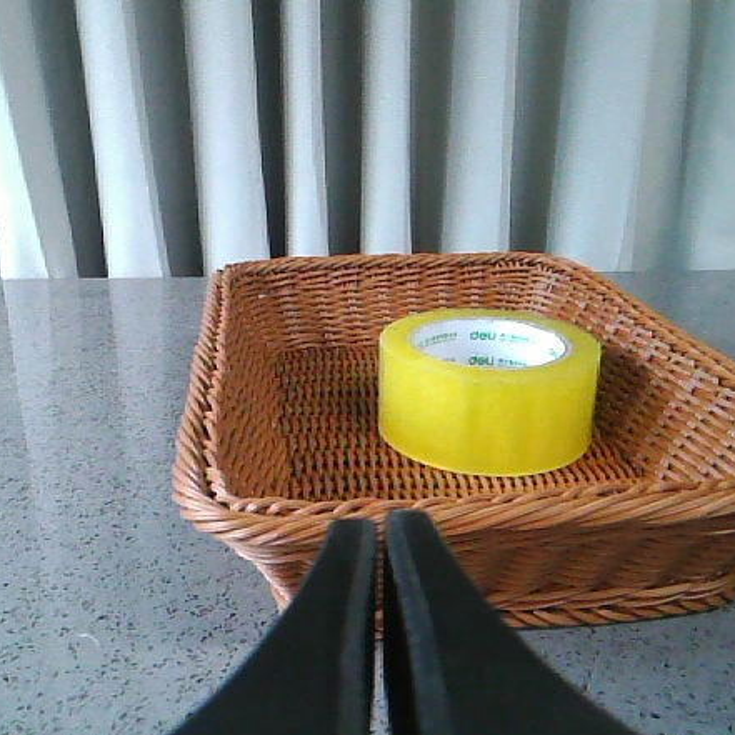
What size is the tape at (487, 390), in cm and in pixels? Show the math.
Actual span ≈ 10.3 cm
Edges: (381, 390), (594, 394)
Span in the image = √((594 − 381)² + (394 − 390)²) = 213 px
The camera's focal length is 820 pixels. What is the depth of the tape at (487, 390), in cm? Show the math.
Depth = focal length × actual span ÷ span in the image = 820 × 10.3 ÷ 213 = 39.7 cm
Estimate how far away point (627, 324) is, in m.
0.45
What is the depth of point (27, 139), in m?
0.70
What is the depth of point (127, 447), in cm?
42.8
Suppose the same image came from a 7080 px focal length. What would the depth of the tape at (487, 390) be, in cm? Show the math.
Depth = focal length × actual span ÷ span in the image = 7080 × 10.3 ÷ 213 = 342.4 cm
